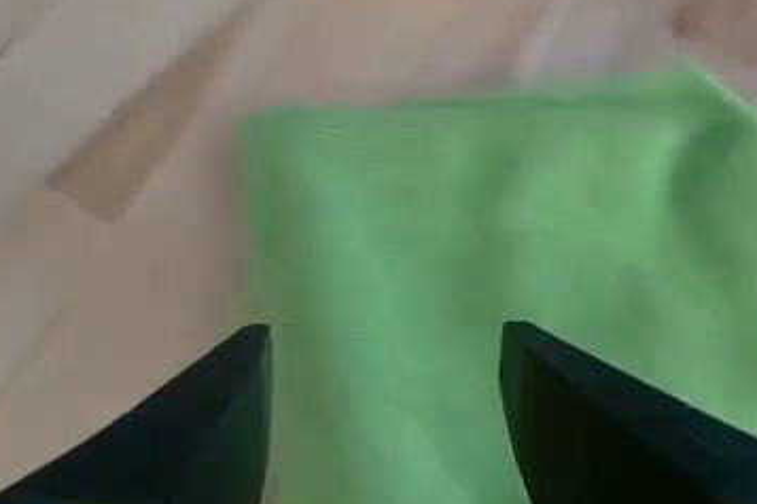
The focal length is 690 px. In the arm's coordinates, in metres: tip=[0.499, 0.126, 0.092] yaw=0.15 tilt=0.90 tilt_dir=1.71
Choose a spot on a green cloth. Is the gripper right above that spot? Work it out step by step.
Green cloth: at (639, 214)
Going straight down, the gripper lands at: (362, 474)
Gap right in the picture ≈ 0.093 m
Gap up in the picture ≈ 0.083 m
Picture right, in the arm's axes = (cos(yaw), sin(yaw)) = (cos(0.15), sin(0.15)) = (0.989, 0.149)
Picture up, in the arm's axes = (-sin(yaw), cos(yaw)) = (-0.149, 0.989)
Move = gap right × picture right + gap up × picture up = 0.093 × (0.989, 0.149) + 0.083 × (-0.149, 0.989) = (0.080, 0.096) m
Target = tip + move = (0.499, 0.126) + (0.080, 0.096) = (0.579, 0.222) m
Distance to move = √(0.080² + 0.096²) = 0.125 m
Lined up (within 0.02 m)? 0.125 ≥ 0.02, so no
